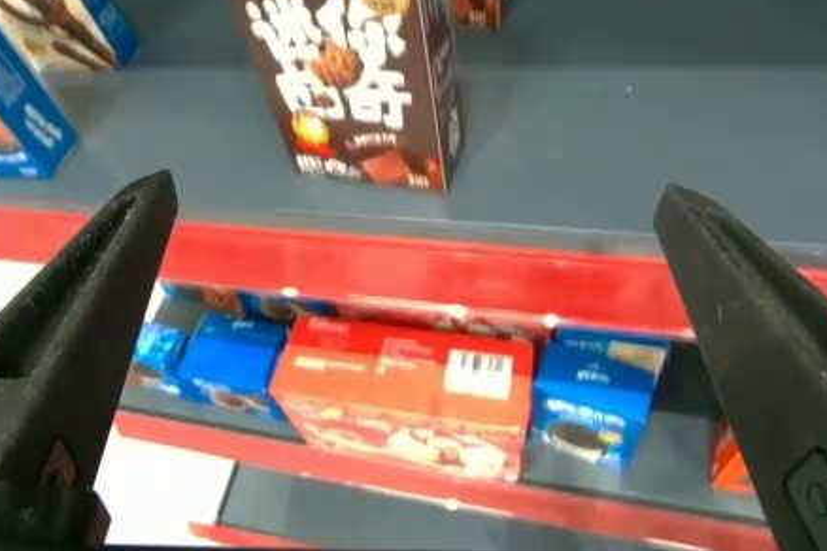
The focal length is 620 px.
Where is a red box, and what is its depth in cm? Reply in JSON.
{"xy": [406, 395], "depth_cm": 55.4}
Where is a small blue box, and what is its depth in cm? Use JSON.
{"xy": [599, 367], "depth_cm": 55.6}
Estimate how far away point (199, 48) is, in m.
0.465
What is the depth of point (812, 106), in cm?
31.9
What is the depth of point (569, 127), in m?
0.342
